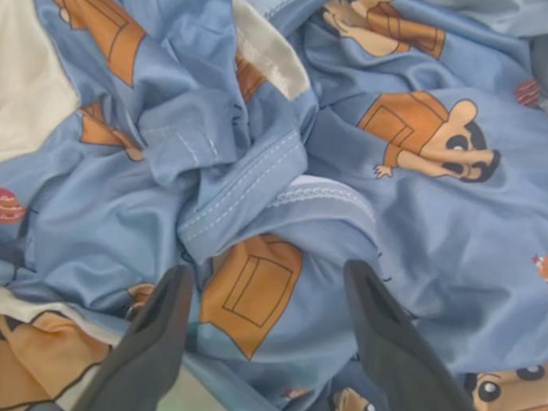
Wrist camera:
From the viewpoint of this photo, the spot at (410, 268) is one hundred twenty-five millimetres away.
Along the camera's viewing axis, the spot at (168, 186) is one hundred two millimetres out.
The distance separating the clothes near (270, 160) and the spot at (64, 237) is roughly sixty millimetres.
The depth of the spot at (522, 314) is one hundred sixteen millimetres.
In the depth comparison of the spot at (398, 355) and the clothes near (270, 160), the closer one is the spot at (398, 355).
